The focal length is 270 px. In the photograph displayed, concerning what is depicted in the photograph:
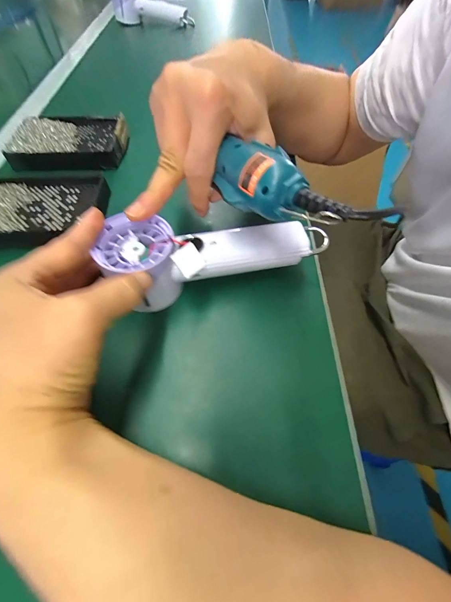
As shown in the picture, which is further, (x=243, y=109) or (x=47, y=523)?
(x=243, y=109)

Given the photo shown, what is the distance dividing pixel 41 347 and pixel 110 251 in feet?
0.365

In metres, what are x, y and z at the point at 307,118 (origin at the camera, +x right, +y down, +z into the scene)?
(0.091, -0.206, 0.305)

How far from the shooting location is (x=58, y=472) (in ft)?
0.355

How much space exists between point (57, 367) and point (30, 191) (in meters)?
0.276

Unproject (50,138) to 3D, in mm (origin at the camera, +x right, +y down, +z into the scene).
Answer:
(-234, -215, 351)

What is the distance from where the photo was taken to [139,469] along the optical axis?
0.123m

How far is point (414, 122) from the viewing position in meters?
0.282

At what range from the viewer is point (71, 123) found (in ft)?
1.225

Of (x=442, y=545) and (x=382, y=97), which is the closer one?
(x=382, y=97)

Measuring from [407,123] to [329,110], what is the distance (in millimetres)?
83

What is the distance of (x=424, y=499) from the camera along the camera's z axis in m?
0.818

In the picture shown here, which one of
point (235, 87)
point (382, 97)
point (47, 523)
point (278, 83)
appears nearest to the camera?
point (47, 523)

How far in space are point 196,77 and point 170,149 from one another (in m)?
0.048

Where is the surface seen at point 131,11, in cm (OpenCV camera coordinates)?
(-23.1, -69.8, 64.7)

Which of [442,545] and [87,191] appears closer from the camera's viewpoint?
[87,191]

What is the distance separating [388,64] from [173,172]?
266 millimetres

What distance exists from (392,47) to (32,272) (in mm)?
396

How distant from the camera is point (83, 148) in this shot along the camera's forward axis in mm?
356

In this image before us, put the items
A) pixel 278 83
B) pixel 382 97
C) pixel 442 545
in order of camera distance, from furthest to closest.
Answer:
pixel 442 545 → pixel 382 97 → pixel 278 83

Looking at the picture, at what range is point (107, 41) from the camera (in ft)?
2.076

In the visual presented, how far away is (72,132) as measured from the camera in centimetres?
36.4

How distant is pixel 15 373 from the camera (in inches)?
4.48
